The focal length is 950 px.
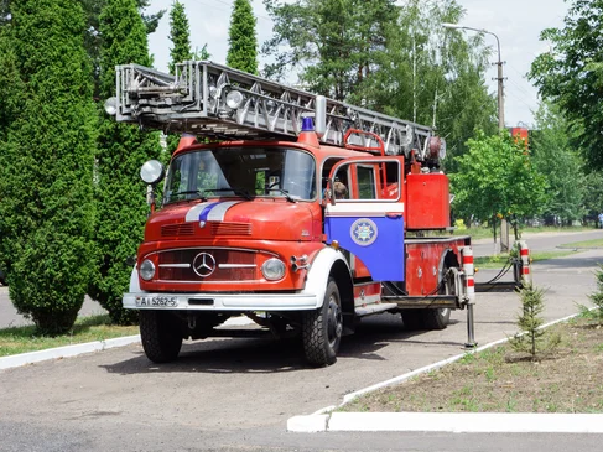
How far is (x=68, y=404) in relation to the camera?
346 inches

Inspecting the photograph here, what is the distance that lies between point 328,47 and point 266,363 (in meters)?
52.7

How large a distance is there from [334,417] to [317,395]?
63.1 inches

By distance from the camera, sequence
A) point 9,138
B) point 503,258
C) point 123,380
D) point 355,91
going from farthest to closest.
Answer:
point 355,91 > point 503,258 > point 9,138 > point 123,380

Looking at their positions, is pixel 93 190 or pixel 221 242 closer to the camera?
pixel 221 242

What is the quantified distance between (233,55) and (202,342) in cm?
878

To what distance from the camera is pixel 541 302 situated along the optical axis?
10.3m

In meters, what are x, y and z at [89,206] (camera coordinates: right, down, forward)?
(-2.98, -0.28, 13.31)

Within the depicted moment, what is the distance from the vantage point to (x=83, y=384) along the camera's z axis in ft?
32.6

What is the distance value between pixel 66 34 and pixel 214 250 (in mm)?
4793

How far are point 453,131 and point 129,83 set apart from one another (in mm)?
50277

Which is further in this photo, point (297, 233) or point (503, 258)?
point (503, 258)

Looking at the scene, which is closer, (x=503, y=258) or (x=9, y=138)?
(x=9, y=138)

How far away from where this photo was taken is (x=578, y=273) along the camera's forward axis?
28.6 metres

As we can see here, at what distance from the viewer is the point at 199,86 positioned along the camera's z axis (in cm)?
999

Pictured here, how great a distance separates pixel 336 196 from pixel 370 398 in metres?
3.93

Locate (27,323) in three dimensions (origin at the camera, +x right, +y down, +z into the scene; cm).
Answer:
(-472, 169, 1636)

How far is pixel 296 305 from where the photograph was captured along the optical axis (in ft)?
32.5

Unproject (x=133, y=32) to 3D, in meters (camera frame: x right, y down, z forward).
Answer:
(-2.61, -3.00, 14.70)

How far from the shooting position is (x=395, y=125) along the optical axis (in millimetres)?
15718

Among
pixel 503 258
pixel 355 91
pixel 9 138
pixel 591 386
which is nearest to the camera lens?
pixel 591 386

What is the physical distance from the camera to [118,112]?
10348 millimetres

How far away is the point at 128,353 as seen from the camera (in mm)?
12417
